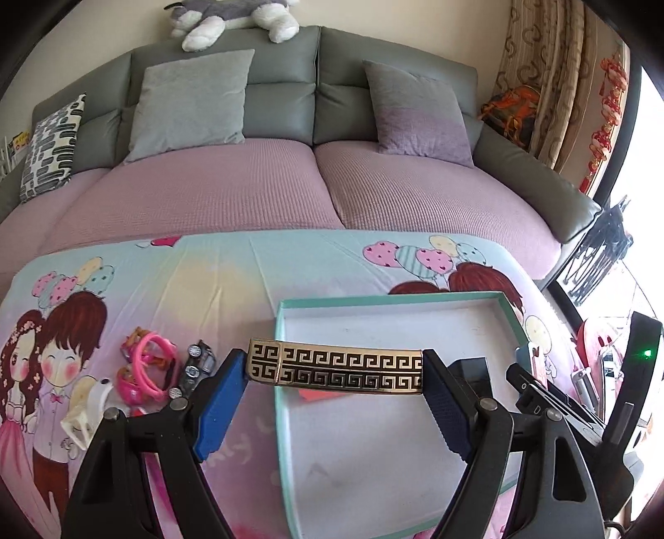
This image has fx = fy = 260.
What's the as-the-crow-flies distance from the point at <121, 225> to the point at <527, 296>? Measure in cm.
The distance is about 73.6cm.
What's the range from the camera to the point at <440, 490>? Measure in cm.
15.8cm.
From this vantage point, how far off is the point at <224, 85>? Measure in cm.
Looks like 54.6cm.
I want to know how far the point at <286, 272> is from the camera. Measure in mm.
Somewhere near 312mm.
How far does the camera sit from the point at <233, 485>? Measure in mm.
That's 152mm.
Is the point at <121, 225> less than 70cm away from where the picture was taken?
yes
